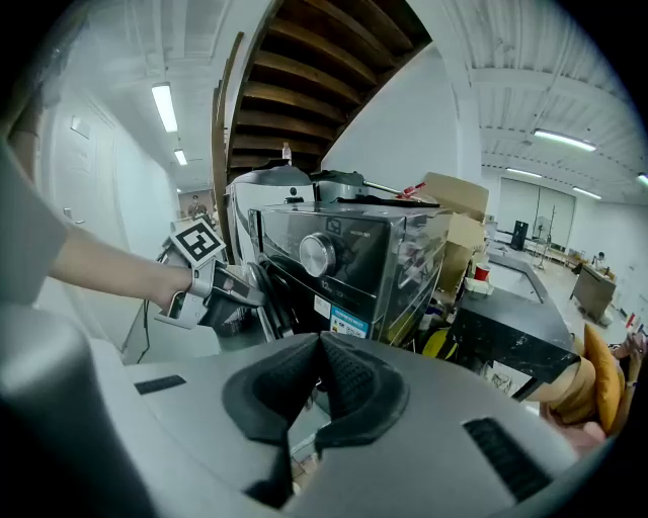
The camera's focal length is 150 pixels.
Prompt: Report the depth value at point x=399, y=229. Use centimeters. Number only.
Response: 15.8

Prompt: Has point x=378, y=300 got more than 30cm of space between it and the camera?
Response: nope

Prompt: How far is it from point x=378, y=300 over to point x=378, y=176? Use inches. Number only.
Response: 66.3

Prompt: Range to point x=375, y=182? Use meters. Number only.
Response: 1.537

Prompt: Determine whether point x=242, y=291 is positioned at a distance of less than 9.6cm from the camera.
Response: nope

